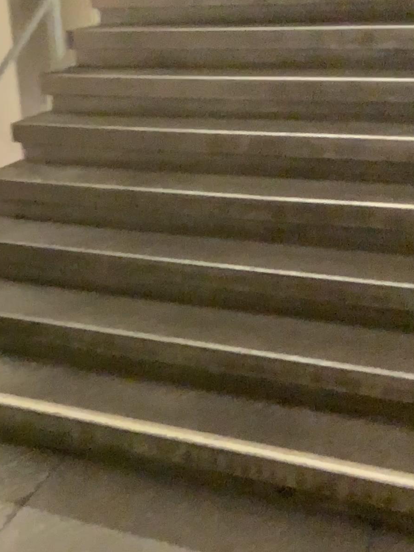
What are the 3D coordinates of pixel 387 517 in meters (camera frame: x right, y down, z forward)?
(0.49, 0.66, 2.01)

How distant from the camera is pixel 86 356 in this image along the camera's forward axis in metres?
2.53

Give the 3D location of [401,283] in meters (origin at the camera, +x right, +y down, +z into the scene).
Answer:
(0.61, 0.03, 2.38)

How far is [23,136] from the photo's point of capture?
3.24 metres

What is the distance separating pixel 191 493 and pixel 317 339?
0.63m

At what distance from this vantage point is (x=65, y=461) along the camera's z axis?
7.42 feet

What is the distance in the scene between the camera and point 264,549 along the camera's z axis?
6.26 feet

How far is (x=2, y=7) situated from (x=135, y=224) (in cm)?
234

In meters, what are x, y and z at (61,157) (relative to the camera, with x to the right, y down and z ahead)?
(-0.63, -0.51, 3.18)

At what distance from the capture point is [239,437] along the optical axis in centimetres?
212

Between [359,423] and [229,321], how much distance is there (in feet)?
1.80

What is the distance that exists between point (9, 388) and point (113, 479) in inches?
19.4

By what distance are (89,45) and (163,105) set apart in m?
0.63

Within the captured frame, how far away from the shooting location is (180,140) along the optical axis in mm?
3050

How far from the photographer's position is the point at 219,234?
2768 millimetres

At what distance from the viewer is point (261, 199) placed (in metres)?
2.74

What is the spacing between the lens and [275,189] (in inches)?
110
